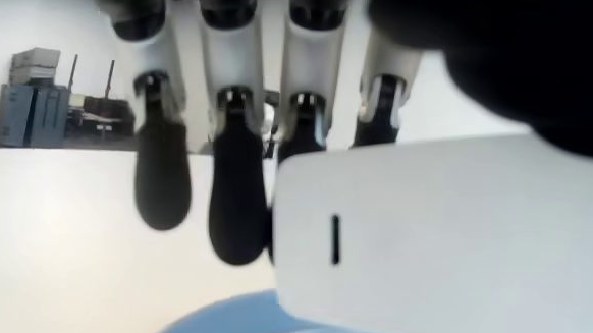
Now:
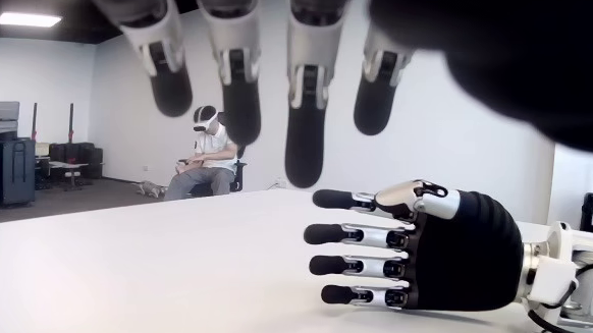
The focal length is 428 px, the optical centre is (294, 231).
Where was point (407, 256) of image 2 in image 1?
moved
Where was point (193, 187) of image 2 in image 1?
hidden
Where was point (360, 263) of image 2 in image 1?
moved
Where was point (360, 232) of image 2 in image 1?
moved
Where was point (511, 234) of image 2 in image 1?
moved
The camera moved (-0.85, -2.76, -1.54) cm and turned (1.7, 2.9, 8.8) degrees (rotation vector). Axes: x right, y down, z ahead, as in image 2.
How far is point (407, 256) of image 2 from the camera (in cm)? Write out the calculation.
In image 1: it moved, so can't triangulate
Depth by eye ≈ 24.9 cm
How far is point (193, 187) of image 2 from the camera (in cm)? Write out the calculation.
In image 1: hidden, so can't triangulate
Depth by eye ≈ 275.0 cm
